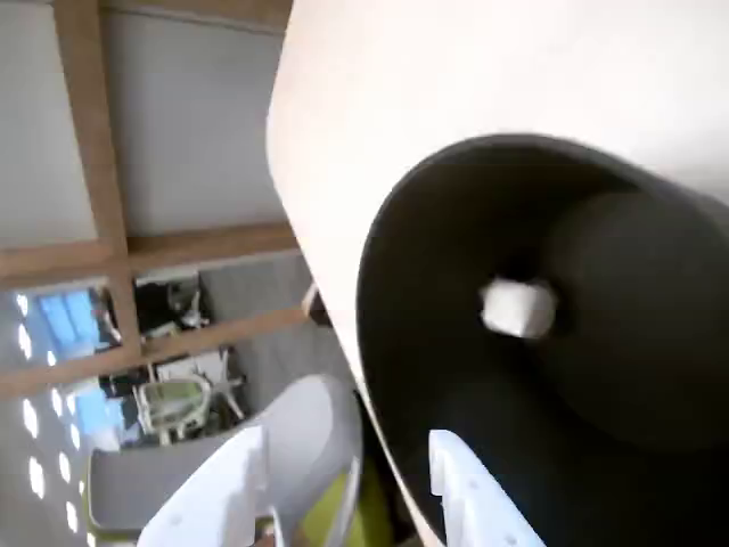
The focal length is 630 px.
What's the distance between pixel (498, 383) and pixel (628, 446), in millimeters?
63 millimeters.
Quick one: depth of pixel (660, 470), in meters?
0.204 meters.
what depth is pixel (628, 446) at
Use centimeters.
22.5 centimeters.
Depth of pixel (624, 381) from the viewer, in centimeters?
22.8 centimeters.
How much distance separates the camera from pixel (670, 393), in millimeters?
210 millimeters.
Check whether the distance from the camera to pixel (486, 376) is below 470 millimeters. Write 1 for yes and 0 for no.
1
